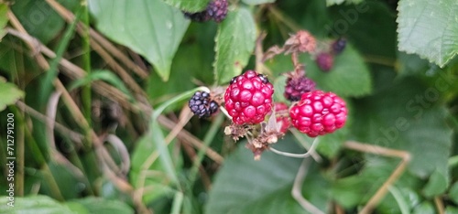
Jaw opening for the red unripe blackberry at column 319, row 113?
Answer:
1.6 centimeters
